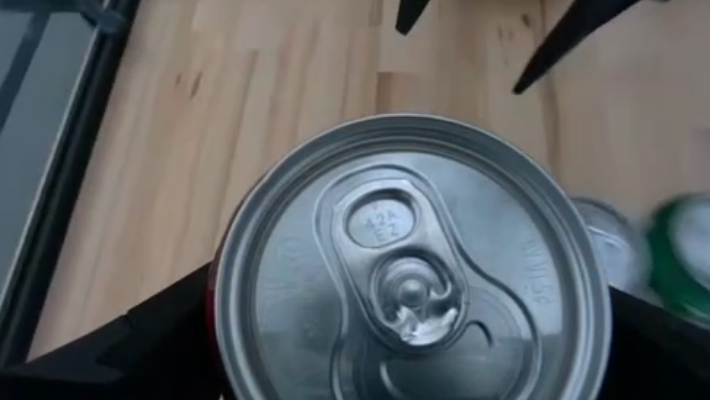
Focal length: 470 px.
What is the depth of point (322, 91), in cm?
41.1
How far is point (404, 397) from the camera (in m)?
0.066
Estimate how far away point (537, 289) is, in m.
0.069
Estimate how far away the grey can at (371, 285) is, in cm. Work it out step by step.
Physical span: about 5.7 cm
Opposite edges: (215, 285), (604, 285)
Span in pixels = 604 - 215 = 389 px
Distance from the camera = focal length * physical span / span in pixels = 470 * 5.7 / 389 = 6.9 cm
